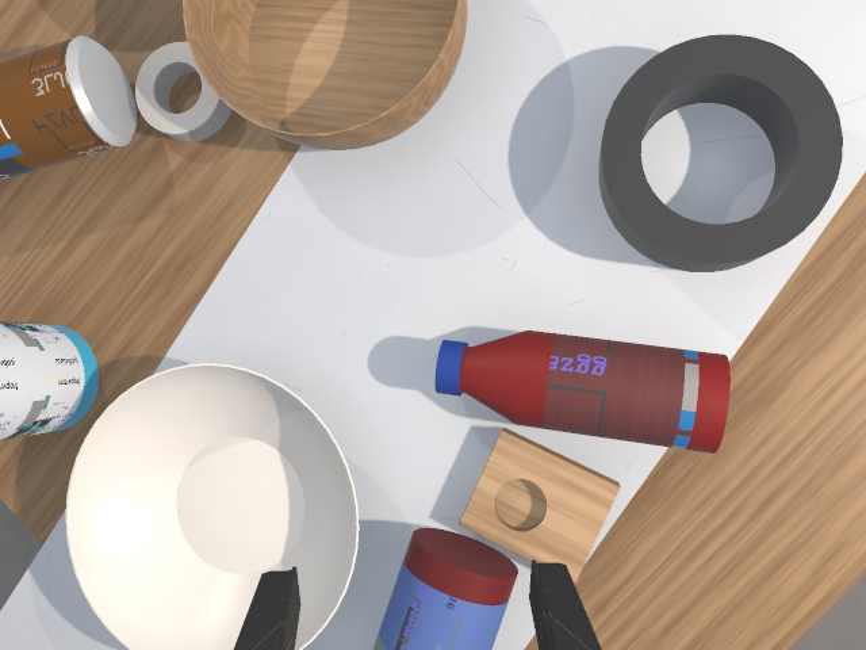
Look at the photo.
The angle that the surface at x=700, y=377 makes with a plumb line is 59°.
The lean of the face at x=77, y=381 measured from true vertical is 0°.
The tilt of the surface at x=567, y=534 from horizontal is 0°.
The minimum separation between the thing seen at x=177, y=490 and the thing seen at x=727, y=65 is 0.192m.
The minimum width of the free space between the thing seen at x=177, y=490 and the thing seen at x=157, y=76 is 0.144m.
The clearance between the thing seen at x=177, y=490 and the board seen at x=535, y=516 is 0.057m.
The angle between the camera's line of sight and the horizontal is 80°.
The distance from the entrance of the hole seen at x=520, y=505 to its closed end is 0.009m.
